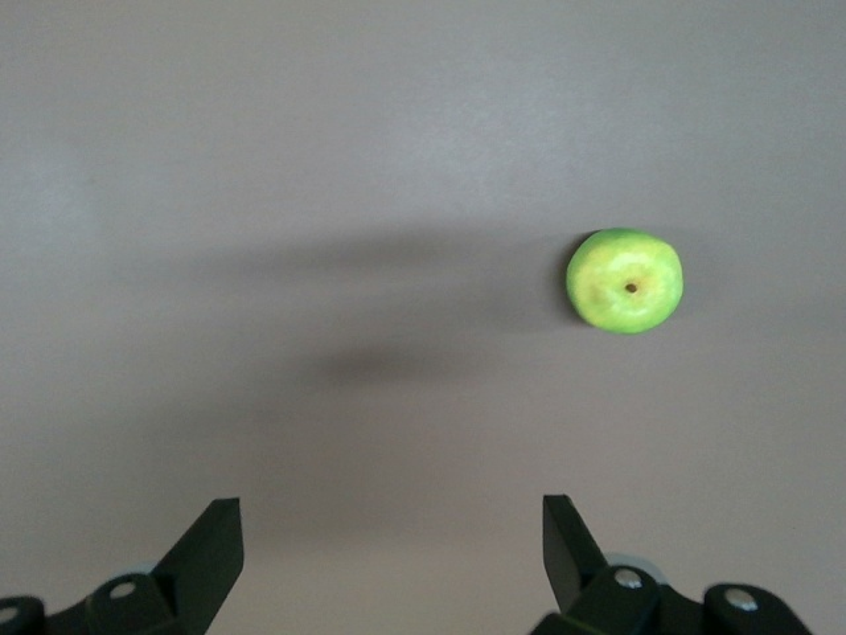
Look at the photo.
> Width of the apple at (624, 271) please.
Roughly 8.1 centimetres.
